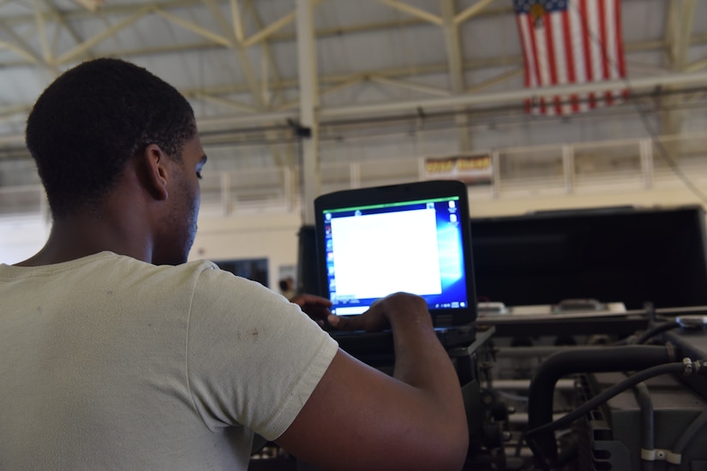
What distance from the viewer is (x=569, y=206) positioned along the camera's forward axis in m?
8.55

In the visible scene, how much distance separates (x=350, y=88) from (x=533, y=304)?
9892 millimetres

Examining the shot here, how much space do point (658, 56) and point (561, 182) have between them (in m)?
3.67

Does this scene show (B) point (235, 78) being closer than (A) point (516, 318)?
No

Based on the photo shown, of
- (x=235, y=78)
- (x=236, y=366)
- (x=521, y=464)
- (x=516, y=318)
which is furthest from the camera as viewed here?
(x=235, y=78)

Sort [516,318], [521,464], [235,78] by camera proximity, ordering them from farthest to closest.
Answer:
[235,78], [516,318], [521,464]

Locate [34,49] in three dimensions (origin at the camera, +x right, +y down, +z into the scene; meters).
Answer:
(-5.98, -3.50, 10.62)

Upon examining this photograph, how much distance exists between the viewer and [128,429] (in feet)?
1.91

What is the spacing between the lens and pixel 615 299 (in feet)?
6.61

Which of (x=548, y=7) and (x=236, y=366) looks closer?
(x=236, y=366)

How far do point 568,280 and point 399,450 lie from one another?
5.31ft

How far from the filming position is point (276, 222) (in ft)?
31.1

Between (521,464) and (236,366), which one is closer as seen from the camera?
(236,366)

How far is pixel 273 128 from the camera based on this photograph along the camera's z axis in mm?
5203

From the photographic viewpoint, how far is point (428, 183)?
123cm

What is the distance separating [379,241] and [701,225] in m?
1.12

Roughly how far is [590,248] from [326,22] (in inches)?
359

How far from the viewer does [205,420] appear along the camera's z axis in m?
0.60

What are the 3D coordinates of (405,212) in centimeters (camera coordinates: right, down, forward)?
(12, -5, 127)

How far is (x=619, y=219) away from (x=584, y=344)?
16.7 inches

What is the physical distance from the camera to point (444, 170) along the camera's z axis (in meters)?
8.86

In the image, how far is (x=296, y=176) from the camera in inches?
447

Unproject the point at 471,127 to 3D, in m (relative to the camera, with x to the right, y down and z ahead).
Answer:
(2.26, -2.07, 10.81)
